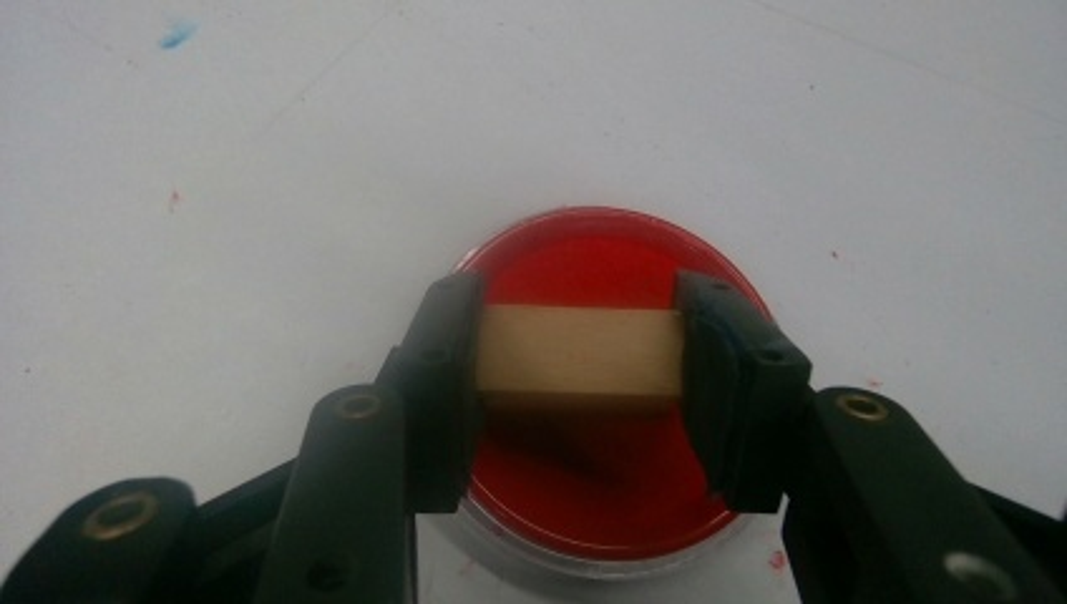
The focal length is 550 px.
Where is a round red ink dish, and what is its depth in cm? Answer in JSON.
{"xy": [587, 497], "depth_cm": 10.1}
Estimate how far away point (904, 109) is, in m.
0.17
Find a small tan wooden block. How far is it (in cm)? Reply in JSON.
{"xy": [567, 358], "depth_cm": 8.7}
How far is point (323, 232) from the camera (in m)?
0.14
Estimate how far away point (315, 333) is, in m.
0.13
